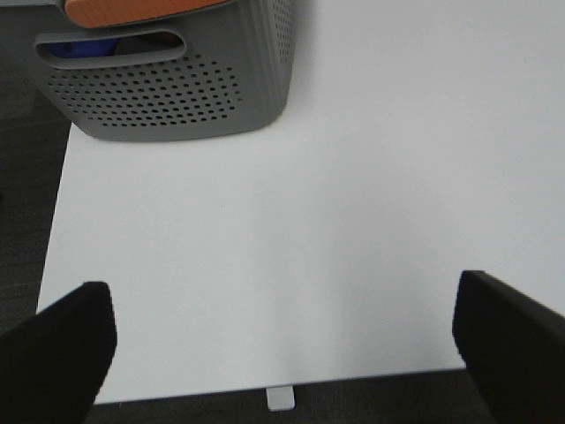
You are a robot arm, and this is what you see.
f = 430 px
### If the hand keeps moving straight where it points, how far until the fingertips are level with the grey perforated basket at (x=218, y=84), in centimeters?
29.6 cm forward.

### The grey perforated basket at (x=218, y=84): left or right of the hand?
Easy: left.

